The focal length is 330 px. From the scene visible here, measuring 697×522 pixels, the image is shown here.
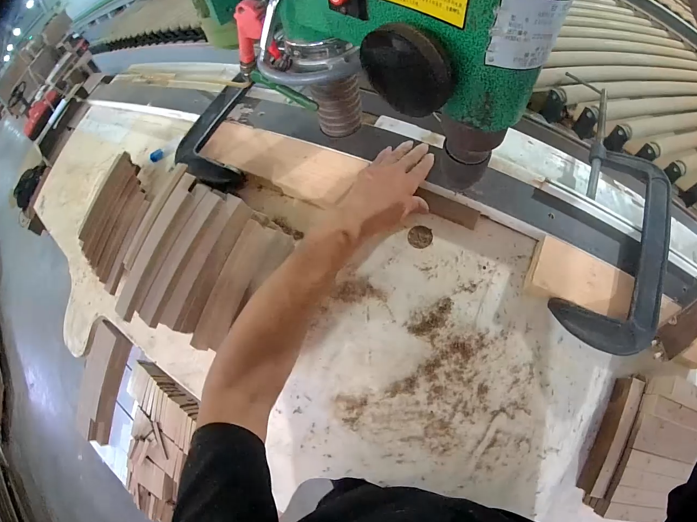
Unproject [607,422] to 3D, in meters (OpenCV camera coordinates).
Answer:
(0.345, 0.224, 0.314)

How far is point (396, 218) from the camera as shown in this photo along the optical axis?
1.303 ft

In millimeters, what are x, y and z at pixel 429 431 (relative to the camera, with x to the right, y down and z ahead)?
(94, 217, 375)

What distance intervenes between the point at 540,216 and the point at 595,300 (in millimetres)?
143

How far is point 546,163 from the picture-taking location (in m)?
0.487

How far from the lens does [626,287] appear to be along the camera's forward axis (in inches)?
13.65

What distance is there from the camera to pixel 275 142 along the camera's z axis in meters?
0.526

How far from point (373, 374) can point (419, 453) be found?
0.399 ft

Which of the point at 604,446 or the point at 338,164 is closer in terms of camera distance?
the point at 604,446

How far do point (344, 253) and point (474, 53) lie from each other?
0.794 ft

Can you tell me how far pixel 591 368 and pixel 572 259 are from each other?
161mm

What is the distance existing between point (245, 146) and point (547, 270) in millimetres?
510

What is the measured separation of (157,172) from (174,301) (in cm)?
37.8

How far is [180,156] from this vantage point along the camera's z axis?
0.536 meters

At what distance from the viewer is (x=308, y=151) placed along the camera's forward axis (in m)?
0.501

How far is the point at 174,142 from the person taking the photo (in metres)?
0.612

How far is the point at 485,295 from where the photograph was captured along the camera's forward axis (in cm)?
41.7

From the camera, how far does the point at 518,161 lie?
0.491 metres

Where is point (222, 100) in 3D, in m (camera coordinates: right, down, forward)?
(-0.263, -0.309, 0.567)
